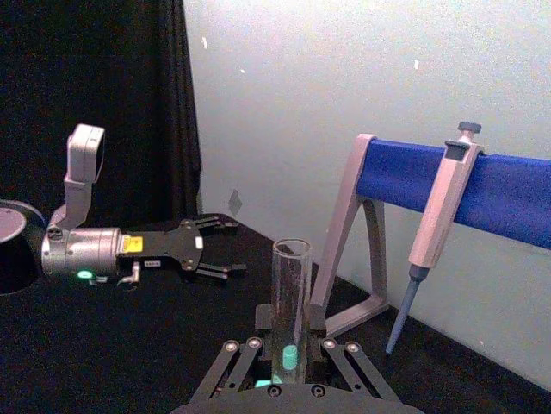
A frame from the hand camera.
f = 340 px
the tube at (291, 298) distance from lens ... 0.135 m.
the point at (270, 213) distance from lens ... 0.800 m.
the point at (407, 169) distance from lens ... 0.366 m.
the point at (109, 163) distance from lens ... 0.957 m.
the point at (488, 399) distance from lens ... 0.374 m.
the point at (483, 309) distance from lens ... 0.437 m.
